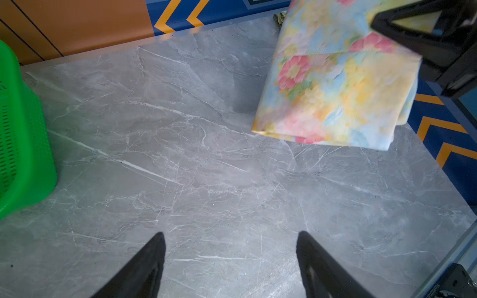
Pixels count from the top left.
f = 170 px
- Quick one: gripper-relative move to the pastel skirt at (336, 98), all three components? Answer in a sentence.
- In gripper coordinates, the offset from the fingertips to the pastel skirt at (336, 98) is 12.8 centimetres right, 4.4 centimetres up and 14.8 centimetres forward.
